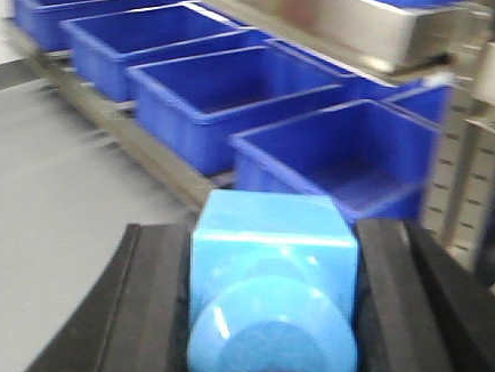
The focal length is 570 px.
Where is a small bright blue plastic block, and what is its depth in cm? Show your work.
Pixel: (251, 234)
Edges: (192, 257), (357, 257)
Size in the image = 357 - 192 = 165 px
True size: about 3.1 cm
Depth = focal length * true size / size in the image = 570 * 3.1 / 165 = 10.7 cm
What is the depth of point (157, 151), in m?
1.429
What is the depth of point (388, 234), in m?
0.110
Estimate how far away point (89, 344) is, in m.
0.078
